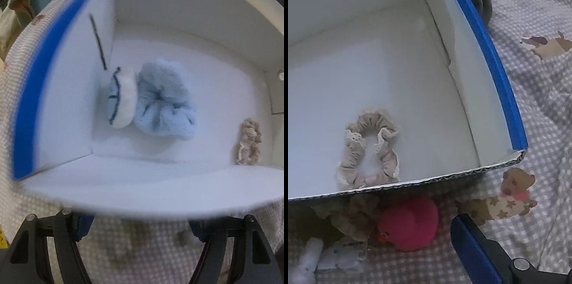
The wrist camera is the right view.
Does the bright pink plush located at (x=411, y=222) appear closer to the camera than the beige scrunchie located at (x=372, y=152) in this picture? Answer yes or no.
Yes
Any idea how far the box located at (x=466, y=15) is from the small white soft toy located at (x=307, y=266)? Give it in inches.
8.5 in
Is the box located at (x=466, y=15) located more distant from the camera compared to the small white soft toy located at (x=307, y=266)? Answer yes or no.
No
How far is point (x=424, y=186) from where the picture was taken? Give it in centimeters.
19.9 cm
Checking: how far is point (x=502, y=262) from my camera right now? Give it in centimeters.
7.8 cm
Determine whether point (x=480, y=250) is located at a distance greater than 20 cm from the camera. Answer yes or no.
No
